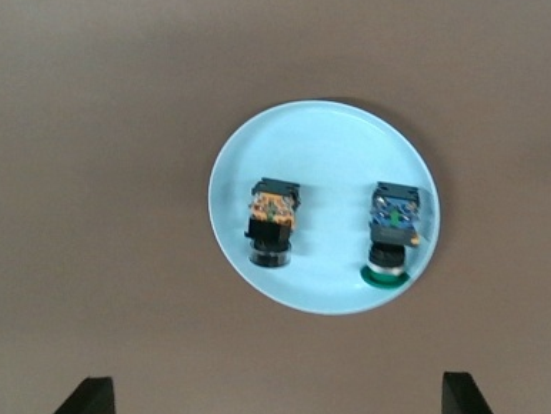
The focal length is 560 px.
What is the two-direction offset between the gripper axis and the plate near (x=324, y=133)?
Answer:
right by 1.6 centimetres, up by 7.2 centimetres
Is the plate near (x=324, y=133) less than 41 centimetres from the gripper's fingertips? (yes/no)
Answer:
yes
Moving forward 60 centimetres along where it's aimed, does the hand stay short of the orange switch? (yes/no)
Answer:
no
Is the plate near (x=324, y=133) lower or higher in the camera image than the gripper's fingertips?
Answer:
higher
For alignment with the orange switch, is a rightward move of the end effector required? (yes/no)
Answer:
no
